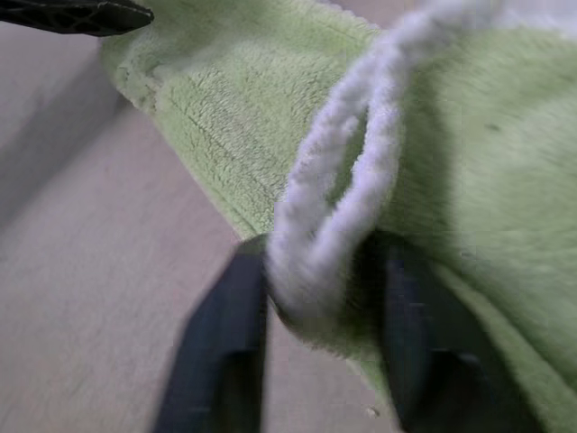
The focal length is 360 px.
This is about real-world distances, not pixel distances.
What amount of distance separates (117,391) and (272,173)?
0.379 feet

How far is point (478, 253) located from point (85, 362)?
0.537ft

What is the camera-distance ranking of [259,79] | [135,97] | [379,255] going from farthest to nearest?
[135,97]
[259,79]
[379,255]

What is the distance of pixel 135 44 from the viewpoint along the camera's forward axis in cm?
17.9

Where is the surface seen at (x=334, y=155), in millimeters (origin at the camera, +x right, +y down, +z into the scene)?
(12, -14, 85)

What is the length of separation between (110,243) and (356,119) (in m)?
0.142

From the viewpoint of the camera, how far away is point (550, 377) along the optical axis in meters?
0.069

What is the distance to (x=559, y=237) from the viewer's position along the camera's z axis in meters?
0.073

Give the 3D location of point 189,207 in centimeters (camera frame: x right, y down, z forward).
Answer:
(-4.4, -0.4, 16.8)

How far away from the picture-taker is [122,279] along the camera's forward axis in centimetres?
16.7

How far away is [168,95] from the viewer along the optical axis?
137 millimetres

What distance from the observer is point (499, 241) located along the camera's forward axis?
0.077 m

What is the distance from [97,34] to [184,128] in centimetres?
8.5

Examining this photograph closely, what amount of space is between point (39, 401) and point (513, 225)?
0.643 ft

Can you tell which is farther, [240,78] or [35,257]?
[35,257]

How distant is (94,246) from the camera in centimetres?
18.0

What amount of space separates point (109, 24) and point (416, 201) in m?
0.161

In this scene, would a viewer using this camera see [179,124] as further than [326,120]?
Yes

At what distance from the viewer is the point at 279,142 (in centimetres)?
10.9

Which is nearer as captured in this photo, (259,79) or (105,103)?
(259,79)

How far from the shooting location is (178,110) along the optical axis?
132mm

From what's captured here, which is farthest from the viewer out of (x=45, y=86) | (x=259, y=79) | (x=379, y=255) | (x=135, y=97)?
(x=45, y=86)

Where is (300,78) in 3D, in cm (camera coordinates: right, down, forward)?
(0.5, -4.4, 11.3)
